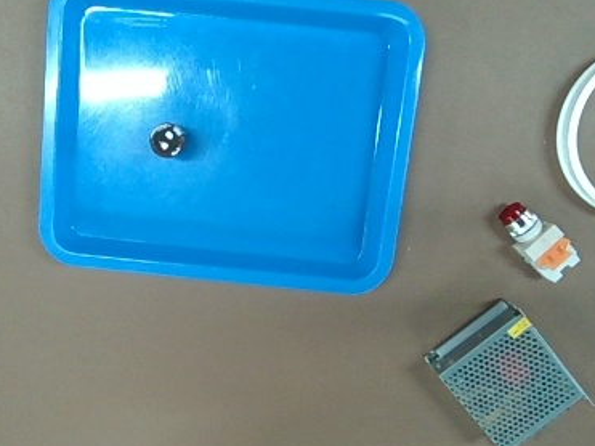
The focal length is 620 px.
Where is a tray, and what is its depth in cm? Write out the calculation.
Position in the image: (376, 225)
Edge pixels: (43, 114), (409, 151)
Size in the image = √((409 - 43)² + (151 - 114)²) = 368 px
True size ≈ 33.3 cm
Depth = focal length × true size / size in the image = 620 × 33.3 / 368 = 56.1 cm
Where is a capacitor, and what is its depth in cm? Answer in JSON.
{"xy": [169, 138], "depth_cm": 54.6}
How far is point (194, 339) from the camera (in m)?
0.63
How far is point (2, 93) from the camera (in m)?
0.59
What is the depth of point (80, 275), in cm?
61.9
